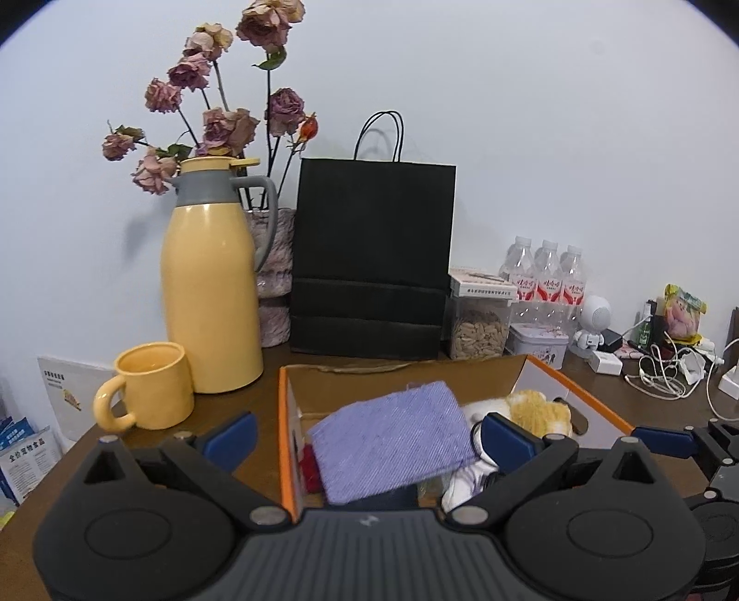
the spot at <481, 554> z distance from camera = 48 mm
additional distance the spot at <217, 343> beyond the spot at <389, 430> = 134 mm
sensor-to-spot at <386, 109> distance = 543 mm
the spot at <410, 315> depth from viewpoint = 557 mm
